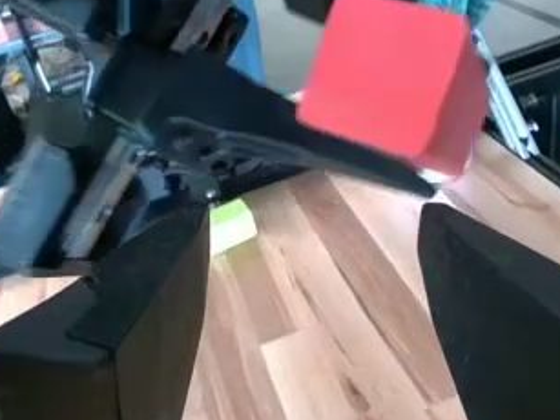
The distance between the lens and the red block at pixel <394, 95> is 12 centimeters.
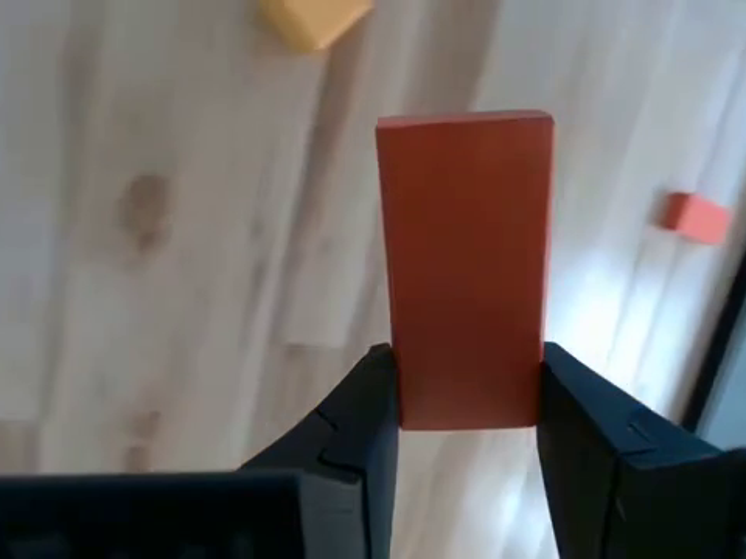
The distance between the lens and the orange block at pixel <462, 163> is 8 centimeters.
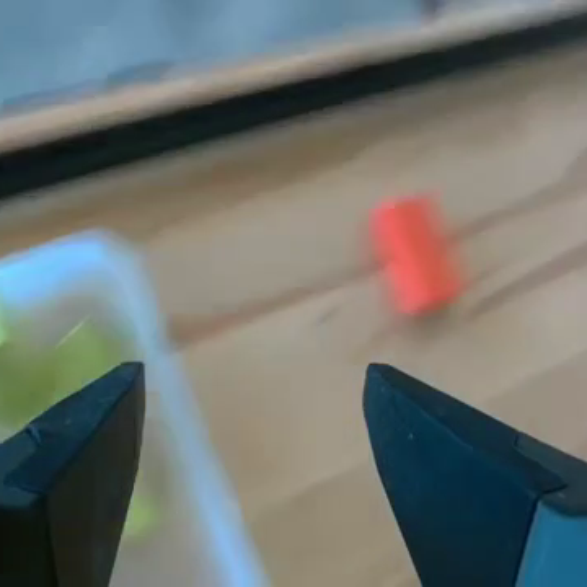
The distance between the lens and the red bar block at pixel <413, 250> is 29 centimeters.
